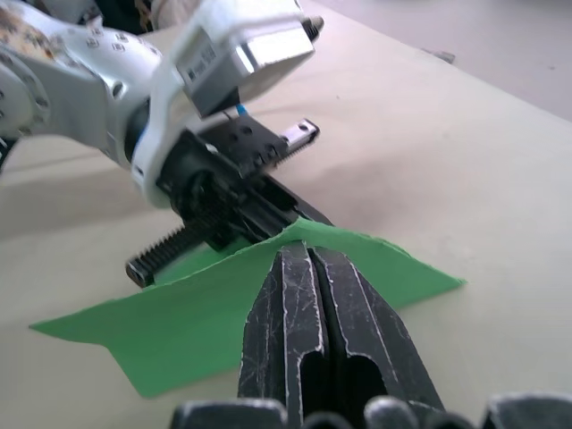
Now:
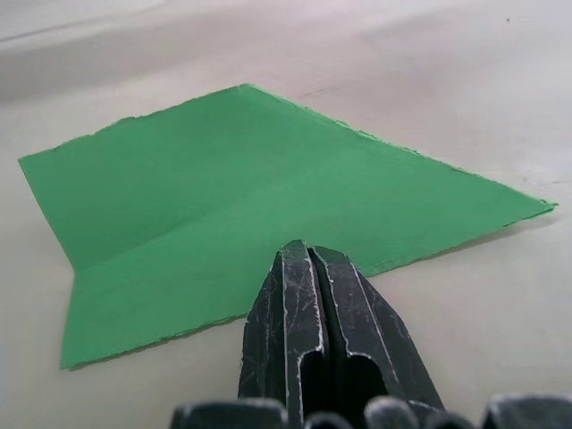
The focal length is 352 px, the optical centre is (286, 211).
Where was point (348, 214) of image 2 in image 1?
hidden
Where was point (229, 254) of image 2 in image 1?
hidden
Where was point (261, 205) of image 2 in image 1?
hidden
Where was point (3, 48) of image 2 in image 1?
[73, 164]
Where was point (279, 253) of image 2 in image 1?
on the gripper
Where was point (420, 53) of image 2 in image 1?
[394, 172]
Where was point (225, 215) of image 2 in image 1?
hidden
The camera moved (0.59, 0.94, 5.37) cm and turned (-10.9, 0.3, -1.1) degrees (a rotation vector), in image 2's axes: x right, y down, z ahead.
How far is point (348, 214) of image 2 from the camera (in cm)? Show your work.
In image 1: hidden, so can't triangulate
Depth by eye ≈ 11.7 cm
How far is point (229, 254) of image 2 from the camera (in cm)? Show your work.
In image 1: hidden, so can't triangulate
Depth by eye ≈ 11.0 cm
